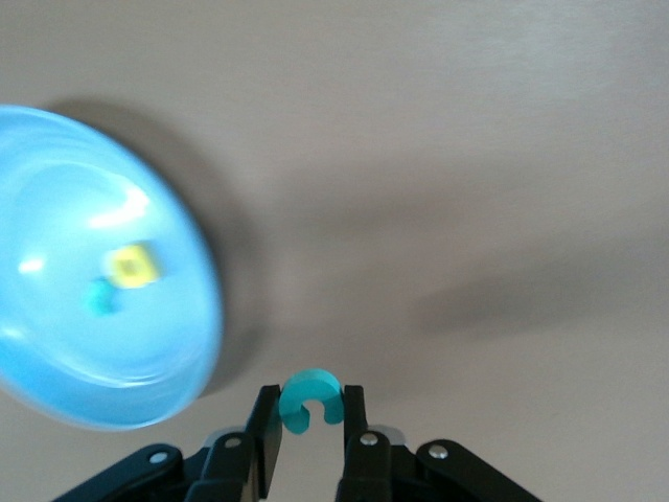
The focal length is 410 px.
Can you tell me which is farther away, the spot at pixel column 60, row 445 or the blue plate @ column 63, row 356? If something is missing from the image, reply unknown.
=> spot at pixel column 60, row 445
